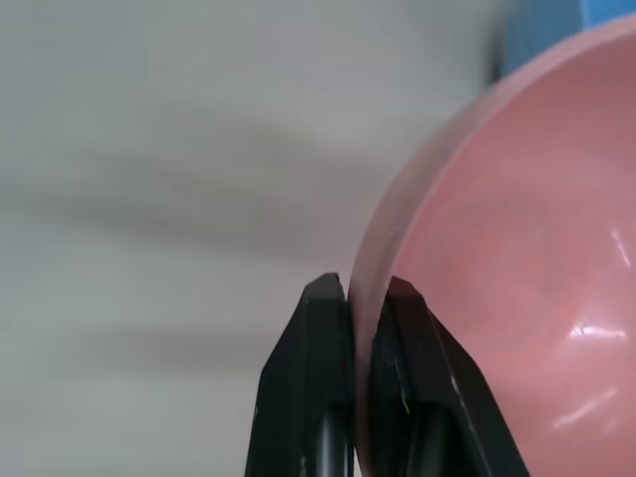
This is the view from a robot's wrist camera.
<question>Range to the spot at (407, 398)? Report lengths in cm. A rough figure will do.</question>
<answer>6 cm</answer>
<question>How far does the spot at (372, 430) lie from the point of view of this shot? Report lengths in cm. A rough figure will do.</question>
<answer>7 cm</answer>
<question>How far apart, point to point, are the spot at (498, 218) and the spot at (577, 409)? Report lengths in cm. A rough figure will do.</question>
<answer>8 cm</answer>
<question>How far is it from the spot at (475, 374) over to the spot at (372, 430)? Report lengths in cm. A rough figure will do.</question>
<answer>2 cm</answer>
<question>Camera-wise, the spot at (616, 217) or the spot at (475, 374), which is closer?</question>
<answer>The spot at (475, 374)</answer>
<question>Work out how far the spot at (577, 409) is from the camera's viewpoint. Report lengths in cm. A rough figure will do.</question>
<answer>14 cm</answer>
